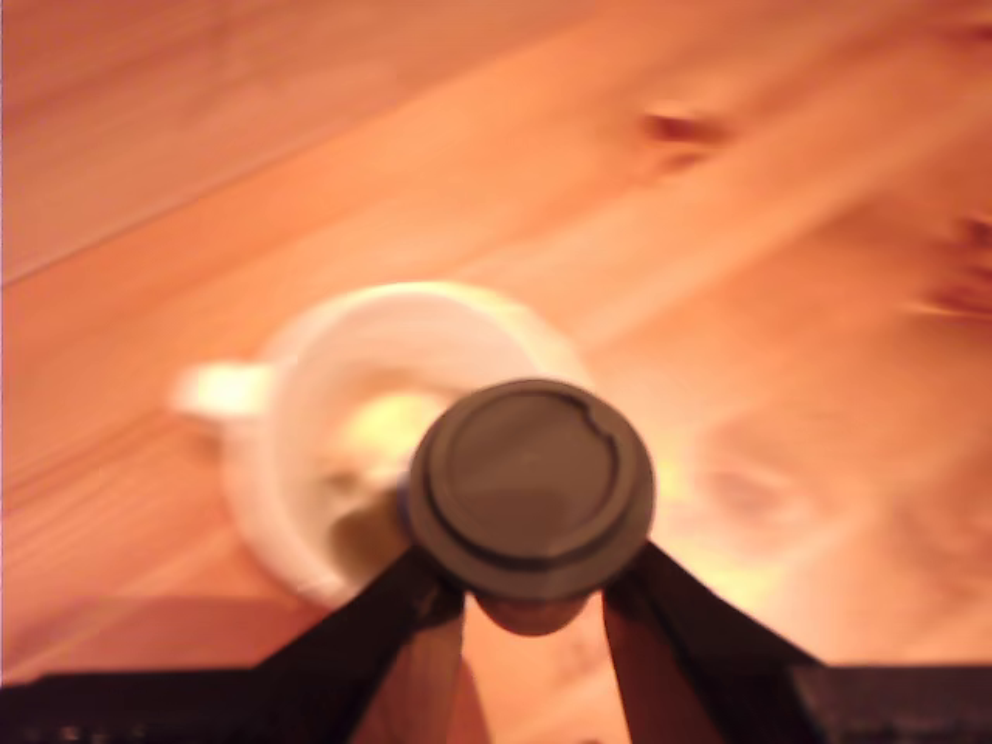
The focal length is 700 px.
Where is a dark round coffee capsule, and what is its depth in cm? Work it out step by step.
Pixel: (532, 484)
Edges: (444, 412), (620, 570)
Size in the image = sqrt((620 - 444)^2 + (570 - 412)^2) = 237 px
True size: about 3.0 cm
Distance from the camera = focal length * true size / size in the image = 700 * 3.0 / 237 = 8.9 cm
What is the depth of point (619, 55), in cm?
30.1
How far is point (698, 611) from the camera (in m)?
0.09
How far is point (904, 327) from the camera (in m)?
0.26
